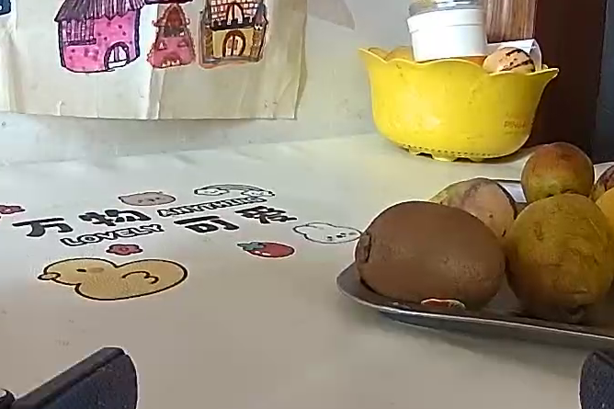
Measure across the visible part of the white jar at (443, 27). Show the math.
Actual span: about 7.6 cm
Opposite edges: (409, 30), (484, 25)
Apparent span = sqrt((484 - 409)^2 + (30 - 25)^2) = 75 px
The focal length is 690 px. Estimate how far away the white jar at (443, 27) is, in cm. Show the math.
Depth = focal length * actual span / apparent span = 690 * 7.6 / 75 = 69.9 cm
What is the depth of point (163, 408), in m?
0.204
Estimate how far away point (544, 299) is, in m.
0.277
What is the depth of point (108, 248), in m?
0.346
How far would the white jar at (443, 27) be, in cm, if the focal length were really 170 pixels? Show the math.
Depth = focal length * actual span / apparent span = 170 * 7.6 / 75 = 17.2 cm
